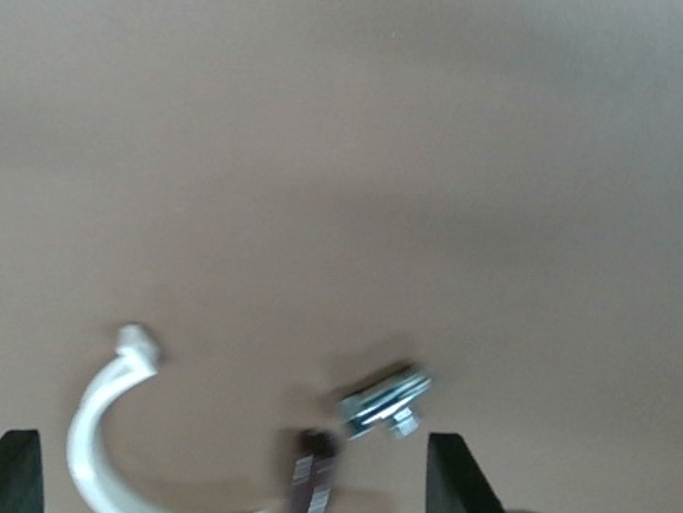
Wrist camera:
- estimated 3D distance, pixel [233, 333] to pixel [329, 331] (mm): 61
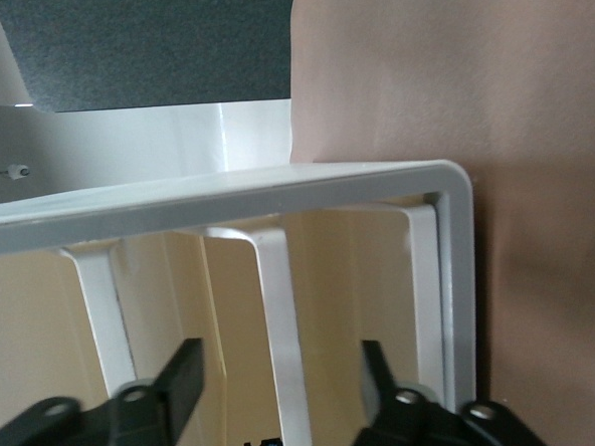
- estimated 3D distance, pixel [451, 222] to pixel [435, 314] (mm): 43
